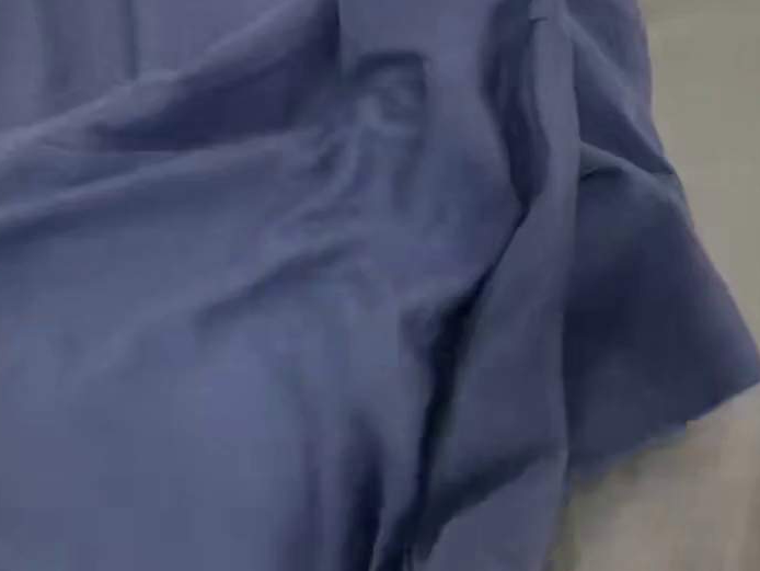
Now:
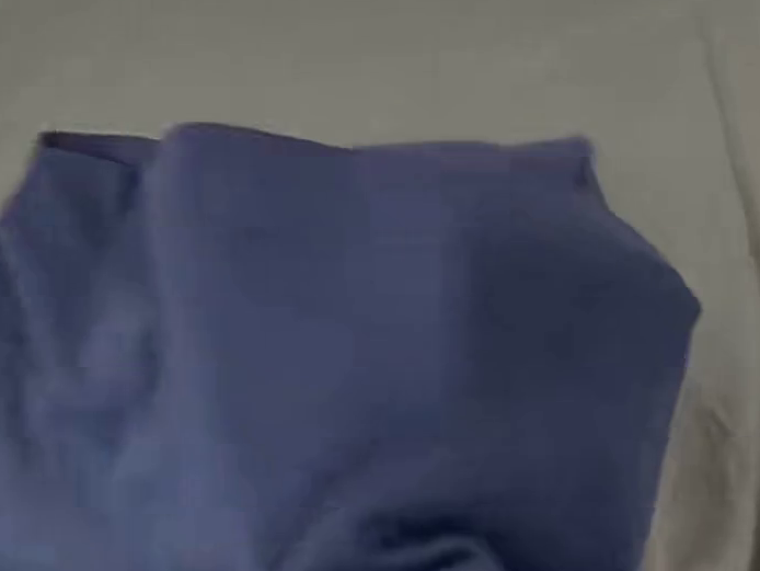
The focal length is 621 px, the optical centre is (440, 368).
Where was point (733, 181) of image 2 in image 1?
out of view
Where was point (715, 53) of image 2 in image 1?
out of view
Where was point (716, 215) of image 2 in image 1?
out of view
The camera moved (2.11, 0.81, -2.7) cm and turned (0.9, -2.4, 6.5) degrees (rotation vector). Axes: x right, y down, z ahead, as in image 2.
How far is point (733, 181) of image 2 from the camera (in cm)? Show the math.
Same point in image 1: out of view, so can't triangulate
Estimated depth ~ 17.9 cm
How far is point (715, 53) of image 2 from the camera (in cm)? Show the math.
Same point in image 1: out of view, so can't triangulate
Estimated depth ~ 19.9 cm
